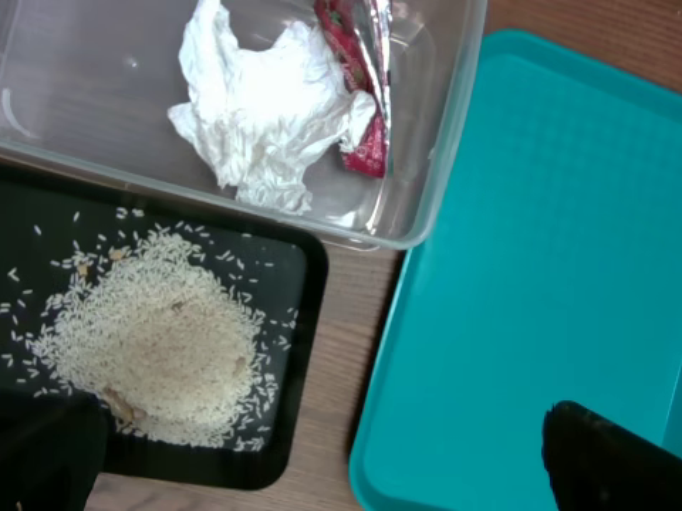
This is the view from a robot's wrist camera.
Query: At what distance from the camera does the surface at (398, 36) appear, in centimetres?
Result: 37 cm
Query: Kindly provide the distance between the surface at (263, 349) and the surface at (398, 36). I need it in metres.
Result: 0.27 m
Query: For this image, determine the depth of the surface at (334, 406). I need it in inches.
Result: 15 in
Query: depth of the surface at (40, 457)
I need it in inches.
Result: 3 in
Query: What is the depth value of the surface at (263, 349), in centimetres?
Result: 36 cm
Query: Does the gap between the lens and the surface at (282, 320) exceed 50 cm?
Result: no
